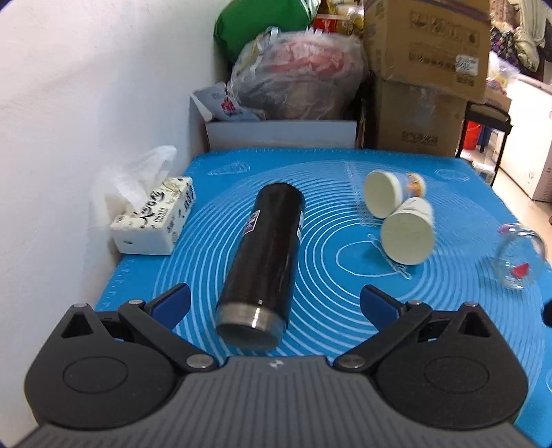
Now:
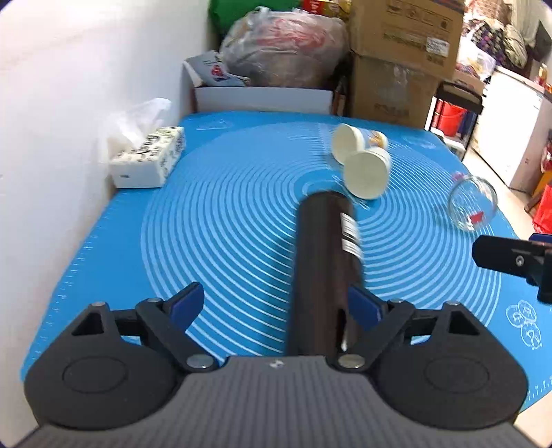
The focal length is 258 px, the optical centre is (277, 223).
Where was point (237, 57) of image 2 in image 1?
[250, 87]
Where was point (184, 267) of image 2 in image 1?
hidden
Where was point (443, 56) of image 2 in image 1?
[473, 76]
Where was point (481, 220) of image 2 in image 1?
[526, 274]
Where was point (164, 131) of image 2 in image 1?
[170, 185]
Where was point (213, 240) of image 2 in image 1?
hidden
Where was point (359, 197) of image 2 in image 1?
[399, 263]
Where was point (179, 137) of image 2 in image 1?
[188, 190]
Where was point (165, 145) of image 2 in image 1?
[171, 205]
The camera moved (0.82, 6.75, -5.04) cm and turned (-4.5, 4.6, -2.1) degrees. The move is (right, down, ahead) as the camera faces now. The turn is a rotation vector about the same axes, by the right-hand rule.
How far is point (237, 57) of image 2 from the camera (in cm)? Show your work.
In image 1: (250, 87)
Lens distortion: too large to triangulate
Depth ≈ 59.5 cm
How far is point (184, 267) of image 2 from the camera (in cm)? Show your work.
In image 1: hidden, so can't triangulate
Depth ≈ 26.0 cm
